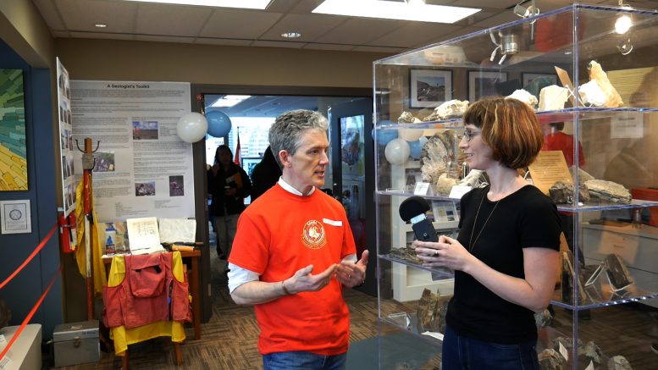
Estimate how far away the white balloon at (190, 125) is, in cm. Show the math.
Edges: (176, 127), (207, 127)
Actual size: about 27.2 cm
Apparent size = 207 - 176 = 31 px
Focal length: about 550 px
Depth = focal length * actual size / apparent size = 550 * 27.2 / 31 = 482.6 cm
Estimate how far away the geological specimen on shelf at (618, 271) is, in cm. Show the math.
Edges: (608, 254), (624, 287)
Actual size: about 14.0 cm
Apparent size = sqrt((624 - 608)^2 + (287 - 254)^2) = 37 px
Depth = focal length * actual size / apparent size = 550 * 14.0 / 37 = 208.1 cm
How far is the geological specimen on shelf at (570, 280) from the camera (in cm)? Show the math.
Edges: (567, 251), (571, 303)
Actual size: about 18.7 cm
Apparent size = sqrt((571 - 567)^2 + (303 - 251)^2) = 52 px
Depth = focal length * actual size / apparent size = 550 * 18.7 / 52 = 197.8 cm
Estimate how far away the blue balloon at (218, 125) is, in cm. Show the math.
Edges: (218, 110), (218, 137)
Actual size: about 27.1 cm
Apparent size = 137 - 110 = 27 px
Depth = focal length * actual size / apparent size = 550 * 27.1 / 27 = 552.0 cm
